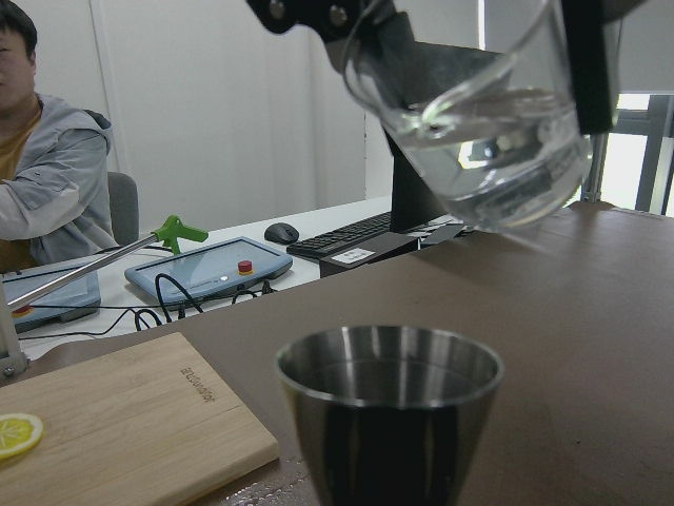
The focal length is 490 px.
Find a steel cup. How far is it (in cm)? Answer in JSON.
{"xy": [390, 412], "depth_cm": 8.7}
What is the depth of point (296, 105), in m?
2.48
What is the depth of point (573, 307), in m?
0.65
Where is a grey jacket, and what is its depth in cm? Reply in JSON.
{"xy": [47, 179], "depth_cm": 115.9}
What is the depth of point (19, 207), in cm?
109.7
